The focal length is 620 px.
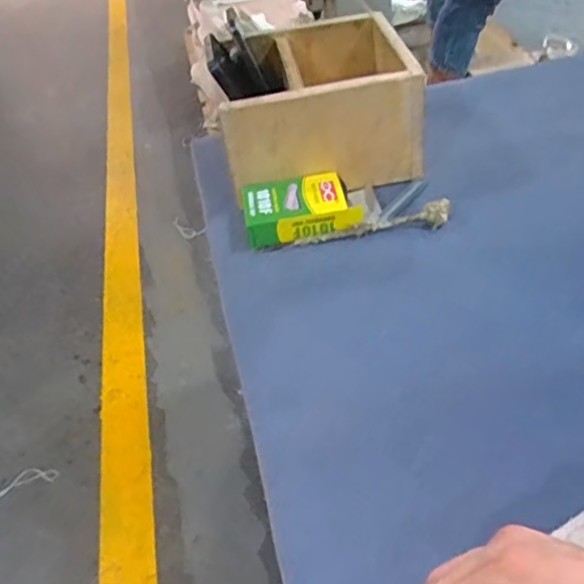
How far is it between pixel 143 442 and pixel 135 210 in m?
0.868

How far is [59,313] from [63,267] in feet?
0.673

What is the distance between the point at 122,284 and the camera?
1.778m

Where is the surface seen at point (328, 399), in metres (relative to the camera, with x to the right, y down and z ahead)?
(0.032, 0.093, 0.537)

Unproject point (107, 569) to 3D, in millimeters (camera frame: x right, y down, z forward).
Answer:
(-366, 549, 1228)

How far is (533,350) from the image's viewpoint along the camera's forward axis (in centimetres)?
55.2

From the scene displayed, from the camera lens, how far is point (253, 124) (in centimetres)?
64.5

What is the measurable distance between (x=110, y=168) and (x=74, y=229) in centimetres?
32.1

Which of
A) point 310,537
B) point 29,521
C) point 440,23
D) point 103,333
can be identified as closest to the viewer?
point 310,537

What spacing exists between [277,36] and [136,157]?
1612 mm

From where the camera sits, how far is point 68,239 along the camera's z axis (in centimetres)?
201.3

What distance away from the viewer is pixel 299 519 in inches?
17.99

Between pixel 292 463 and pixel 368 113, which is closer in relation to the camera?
pixel 292 463

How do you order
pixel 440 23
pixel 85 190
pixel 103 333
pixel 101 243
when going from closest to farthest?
pixel 440 23 < pixel 103 333 < pixel 101 243 < pixel 85 190

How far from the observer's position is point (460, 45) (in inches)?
58.88

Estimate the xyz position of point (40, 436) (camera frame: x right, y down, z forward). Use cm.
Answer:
(-59.4, 34.1, 146.4)

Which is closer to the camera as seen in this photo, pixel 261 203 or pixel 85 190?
pixel 261 203

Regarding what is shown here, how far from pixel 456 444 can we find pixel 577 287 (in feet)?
0.736

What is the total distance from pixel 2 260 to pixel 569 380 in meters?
1.888

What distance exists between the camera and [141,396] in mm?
1503

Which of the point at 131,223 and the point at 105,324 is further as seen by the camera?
the point at 131,223

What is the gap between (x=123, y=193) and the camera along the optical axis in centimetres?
208.6

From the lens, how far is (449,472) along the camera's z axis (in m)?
0.465
